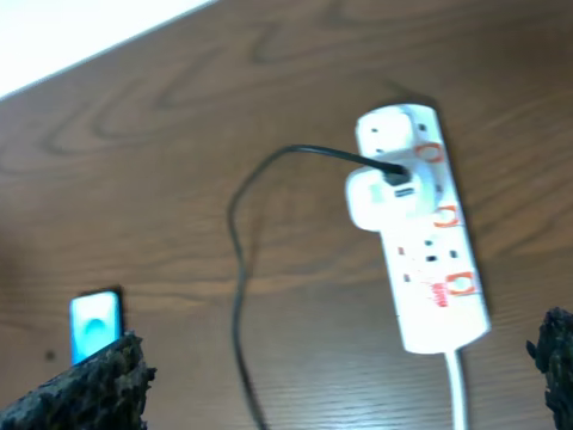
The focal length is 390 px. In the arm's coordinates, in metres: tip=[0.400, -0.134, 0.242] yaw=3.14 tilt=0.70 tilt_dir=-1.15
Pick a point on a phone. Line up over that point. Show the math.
Phone: at (97, 305)
Spot straight below the gripper: (420, 311)
Offset right in the image ≈ -0.371 m
Offset up in the image ≈ -0.003 m
Image right, in the arm's axes = (cos(yaw), sin(yaw)) = (cos(3.14), sin(3.14)) = (-1.000, 0.002)
Image up, in the arm's axes = (-sin(yaw), cos(yaw)) = (-0.002, -1.000)
Move = offset right * image right + offset up * image up = -0.371 * (-1.000, 0.002) + (-0.003) * (-0.002, -1.000) = (0.371, 0.002) m
New position = tip + move = (0.400, -0.134) + (0.371, 0.002) = (0.771, -0.132) m
Distance to move = sqrt(0.371^2 + 0.002^2) = 0.371 m
Already lined up (within 0.02 m)? 0.371 >= 0.02, so no
